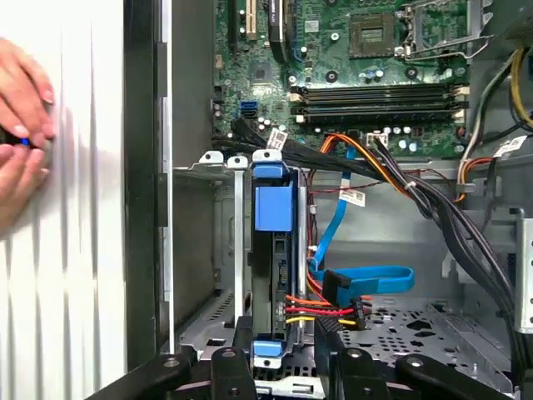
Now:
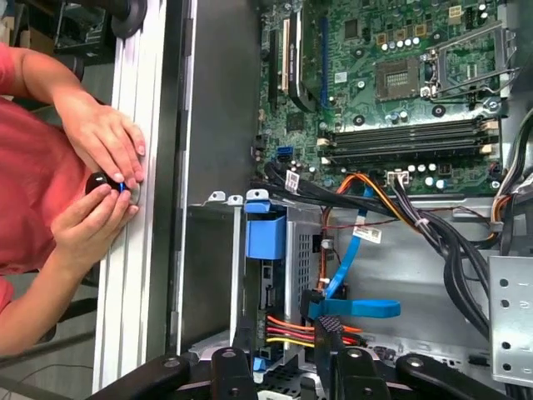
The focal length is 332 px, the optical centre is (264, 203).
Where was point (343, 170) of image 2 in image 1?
[317, 130]
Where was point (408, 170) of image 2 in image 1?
[385, 132]
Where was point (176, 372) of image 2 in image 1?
on the gripper
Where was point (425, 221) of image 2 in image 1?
[414, 184]
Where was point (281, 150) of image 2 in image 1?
[244, 105]
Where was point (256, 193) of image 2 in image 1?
[266, 154]
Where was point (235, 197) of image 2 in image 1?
[236, 159]
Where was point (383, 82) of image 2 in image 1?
[358, 36]
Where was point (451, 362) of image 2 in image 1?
[417, 313]
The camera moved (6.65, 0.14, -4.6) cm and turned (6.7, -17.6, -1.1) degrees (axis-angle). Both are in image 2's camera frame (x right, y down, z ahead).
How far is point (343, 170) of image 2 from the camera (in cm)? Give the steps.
Match in image 1: (317, 130)
Lens distortion: small
Without the rotation = (317, 130) rotated by (-6.7, 17.6, 1.1) degrees = (430, 167)
Shift in x = 430 - 343 = 87 px
Pixels from centre = 430 - 264 = 166 px
Depth = (focal length * move right - pixels from centre * move ahead) / shift = (332 * 6.65 - 166 * (-4.6)) / 87 = (2207.8 - (-763.6)) / 87 = 2971.4 / 87 = 34.2 cm
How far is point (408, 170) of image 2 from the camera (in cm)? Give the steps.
Match in image 1: (385, 132)
Lens distortion: small
Without the rotation = (385, 132) rotated by (-6.7, 17.6, 1.1) degrees = (517, 167)
Shift in x = 517 - 408 = 109 px
Pixels from centre = 517 - 264 = 253 px
Depth = (focal length * move right - pixels from centre * move ahead) / shift = (332 * 6.65 - 253 * (-4.6)) / 109 = (2207.8 - (-1163.8)) / 109 = 3371.6 / 109 = 30.9 cm
